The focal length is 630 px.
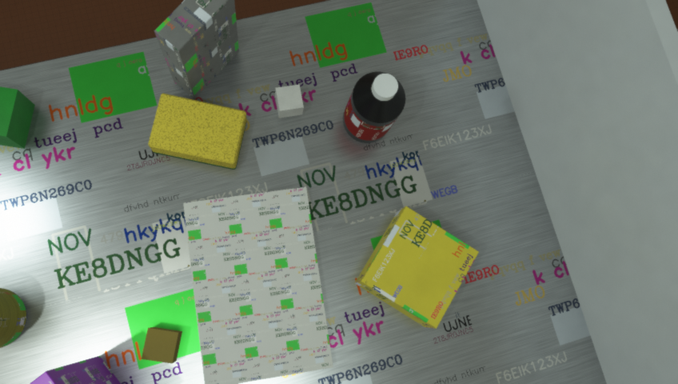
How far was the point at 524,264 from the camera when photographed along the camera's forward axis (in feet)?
2.881

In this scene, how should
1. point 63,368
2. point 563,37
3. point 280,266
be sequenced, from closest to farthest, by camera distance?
point 63,368 → point 563,37 → point 280,266

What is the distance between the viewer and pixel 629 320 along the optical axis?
2.518 ft

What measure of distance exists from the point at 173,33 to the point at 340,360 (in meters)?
0.455

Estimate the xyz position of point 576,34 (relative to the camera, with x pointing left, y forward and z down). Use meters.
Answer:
(-0.271, 0.723, -0.181)

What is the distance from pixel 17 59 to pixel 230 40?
0.927m

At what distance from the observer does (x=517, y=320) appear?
2.830 ft

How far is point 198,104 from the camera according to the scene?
824 millimetres

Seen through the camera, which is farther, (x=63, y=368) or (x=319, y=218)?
(x=319, y=218)

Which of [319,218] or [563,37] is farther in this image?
[319,218]

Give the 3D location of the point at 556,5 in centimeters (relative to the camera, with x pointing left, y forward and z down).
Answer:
(-25.7, 74.5, -22.0)

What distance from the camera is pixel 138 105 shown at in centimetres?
85.4

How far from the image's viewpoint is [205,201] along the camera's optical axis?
0.827 m

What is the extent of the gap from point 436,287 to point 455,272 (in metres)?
0.032

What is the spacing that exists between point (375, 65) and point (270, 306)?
1.213ft

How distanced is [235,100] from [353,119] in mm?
173

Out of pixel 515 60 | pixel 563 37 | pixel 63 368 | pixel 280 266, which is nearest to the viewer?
pixel 63 368

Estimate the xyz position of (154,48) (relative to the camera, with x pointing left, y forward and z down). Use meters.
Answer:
(0.254, 0.871, -0.198)

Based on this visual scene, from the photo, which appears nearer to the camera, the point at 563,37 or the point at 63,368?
the point at 63,368

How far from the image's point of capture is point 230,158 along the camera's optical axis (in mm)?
817

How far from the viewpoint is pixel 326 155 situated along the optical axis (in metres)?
0.872

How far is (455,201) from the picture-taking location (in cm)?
88.2

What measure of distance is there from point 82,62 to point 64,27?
77.4cm
